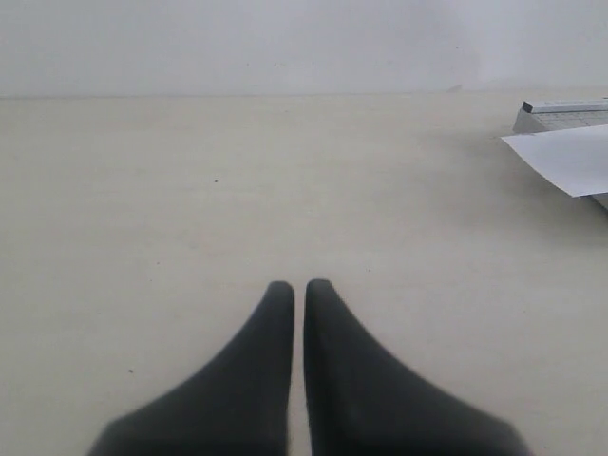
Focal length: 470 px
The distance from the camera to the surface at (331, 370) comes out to 7.5 centimetres.
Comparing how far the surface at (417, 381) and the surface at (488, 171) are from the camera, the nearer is the surface at (417, 381).
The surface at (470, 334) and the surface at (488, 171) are 24.3 centimetres apart.
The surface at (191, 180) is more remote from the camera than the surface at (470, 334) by 14.3 centimetres.
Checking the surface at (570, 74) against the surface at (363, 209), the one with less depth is the surface at (363, 209).
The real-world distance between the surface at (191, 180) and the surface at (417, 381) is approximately 41.6 centimetres.
